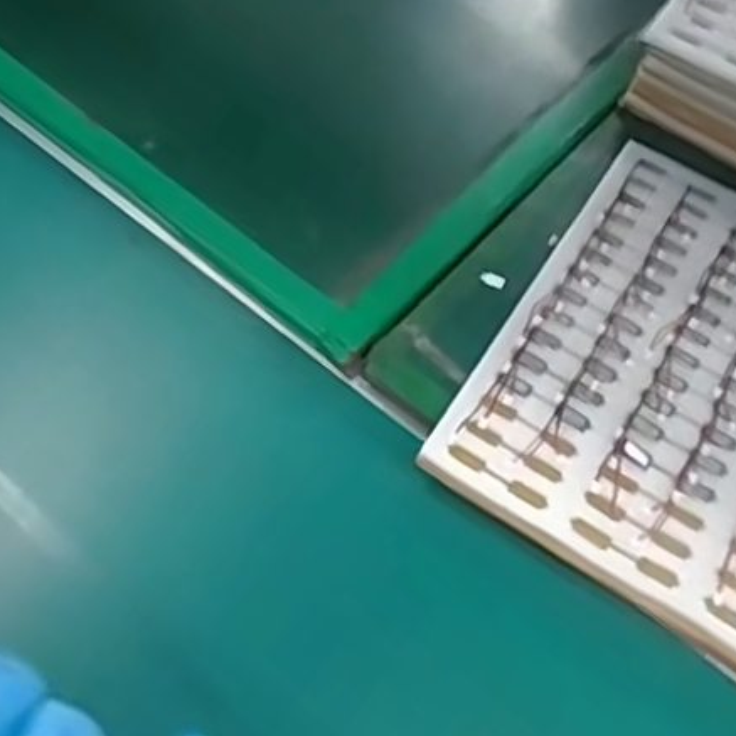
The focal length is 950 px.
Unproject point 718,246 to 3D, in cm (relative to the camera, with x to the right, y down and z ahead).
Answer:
(18.5, -6.6, 49.6)

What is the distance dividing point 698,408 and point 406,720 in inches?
30.90

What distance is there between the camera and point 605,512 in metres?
0.417

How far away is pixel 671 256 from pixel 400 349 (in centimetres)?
15.3

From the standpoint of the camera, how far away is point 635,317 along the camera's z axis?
0.468 metres

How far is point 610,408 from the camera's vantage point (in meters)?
0.443

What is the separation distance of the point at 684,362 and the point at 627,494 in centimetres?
7.9

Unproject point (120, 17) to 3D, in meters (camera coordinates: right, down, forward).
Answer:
(-0.241, -0.343, 0.897)

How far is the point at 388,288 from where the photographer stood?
1.560ft

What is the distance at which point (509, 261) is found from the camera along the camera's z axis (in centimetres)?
49.4

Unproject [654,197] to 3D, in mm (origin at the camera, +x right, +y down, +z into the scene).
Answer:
(155, -94, 508)

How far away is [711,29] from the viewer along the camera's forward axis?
1.565 ft

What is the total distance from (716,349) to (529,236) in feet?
0.365

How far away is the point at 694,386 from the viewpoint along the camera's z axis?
17.86 inches

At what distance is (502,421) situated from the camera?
17.11 inches

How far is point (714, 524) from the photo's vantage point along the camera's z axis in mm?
420

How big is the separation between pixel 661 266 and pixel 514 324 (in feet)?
0.296
